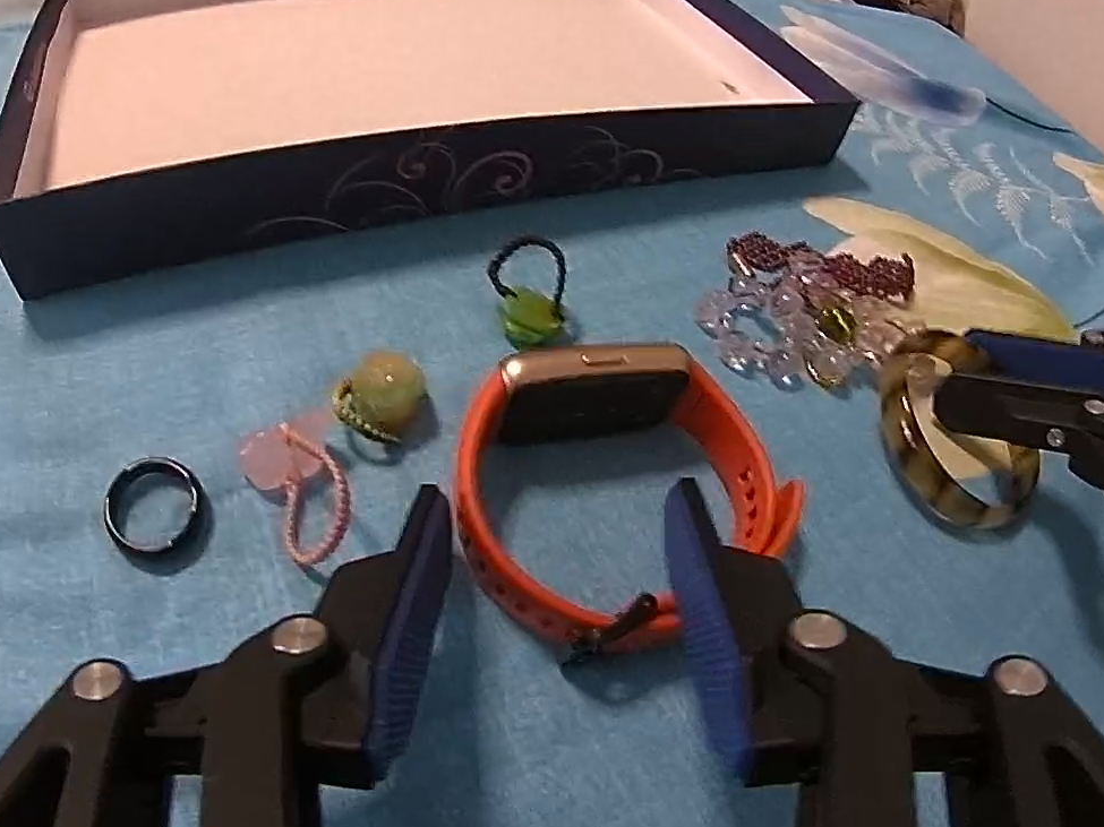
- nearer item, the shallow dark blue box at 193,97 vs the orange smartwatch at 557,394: the orange smartwatch
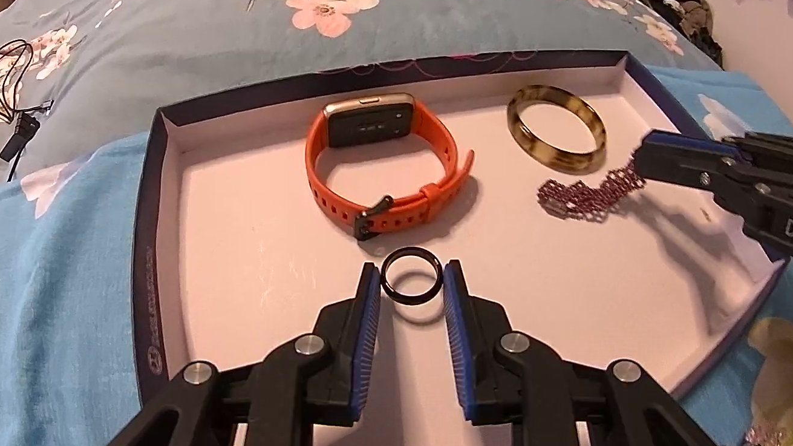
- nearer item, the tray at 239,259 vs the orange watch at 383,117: the tray
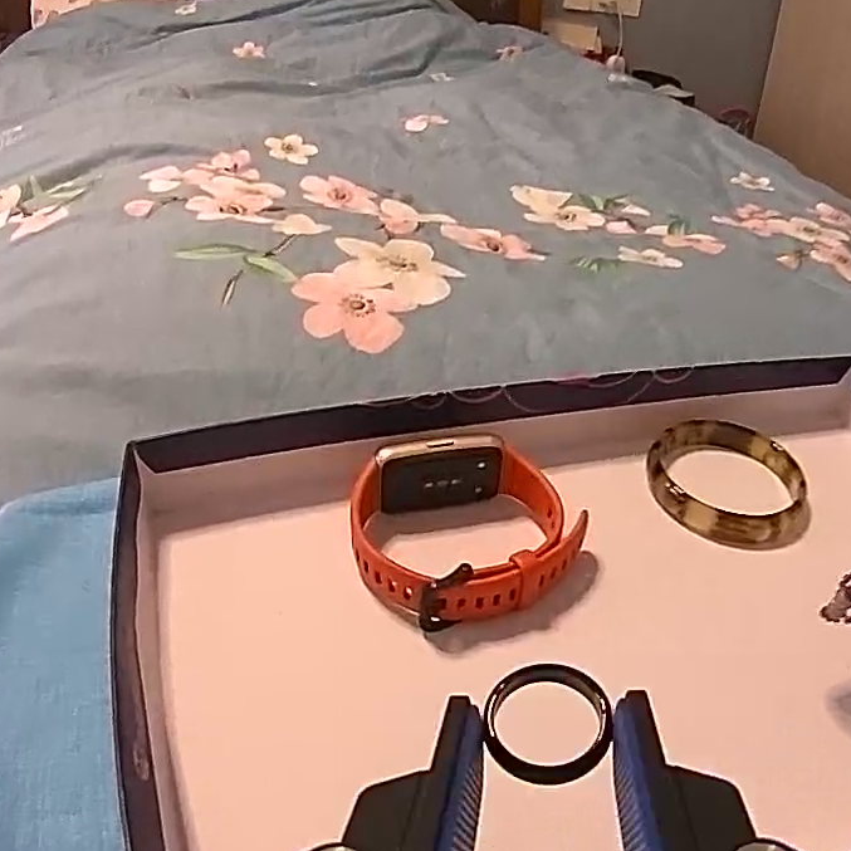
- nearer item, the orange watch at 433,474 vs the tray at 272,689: the tray
